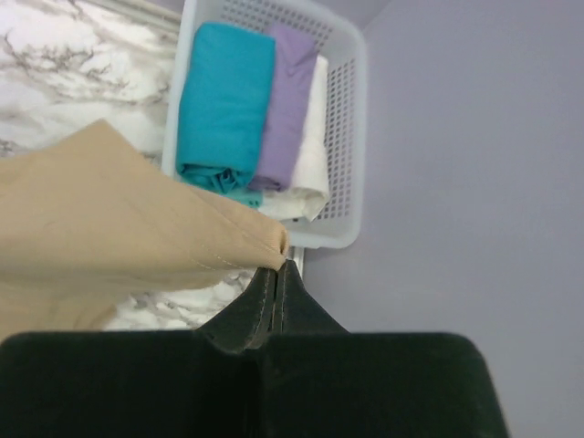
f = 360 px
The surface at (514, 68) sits 31.4 centimetres from the camera.
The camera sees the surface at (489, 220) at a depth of 31.8 centimetres.
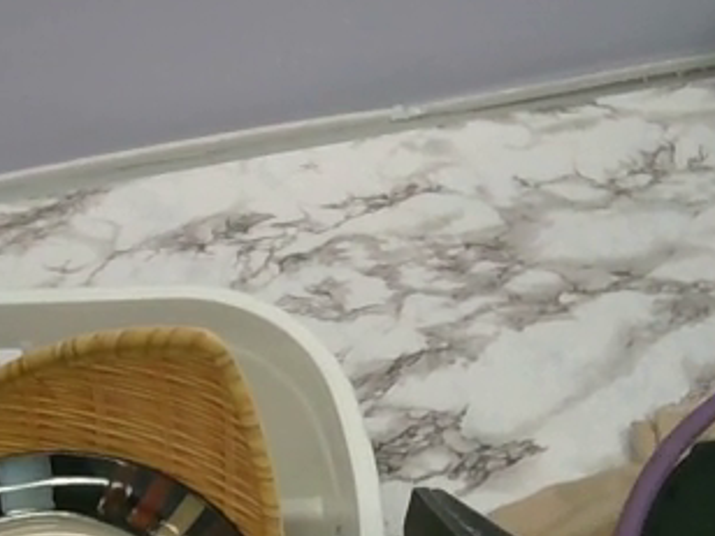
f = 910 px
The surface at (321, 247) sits 72.3 centimetres from the camera.
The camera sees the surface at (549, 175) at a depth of 80.5 centimetres.
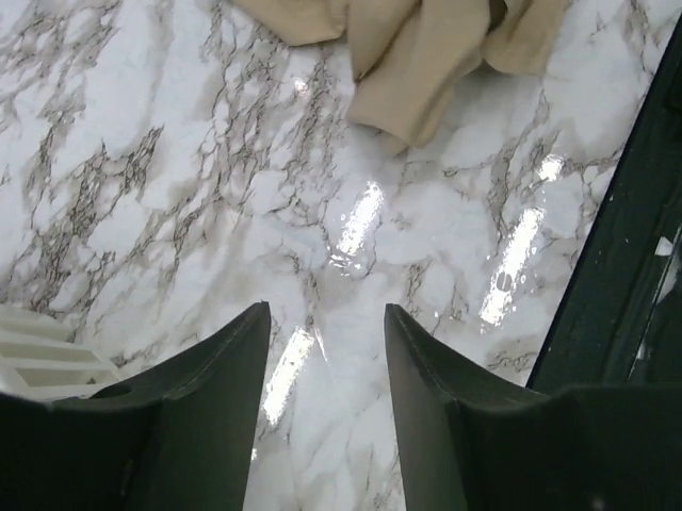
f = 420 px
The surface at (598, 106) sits 36.1 centimetres from the camera.
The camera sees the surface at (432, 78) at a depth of 31.5 centimetres.
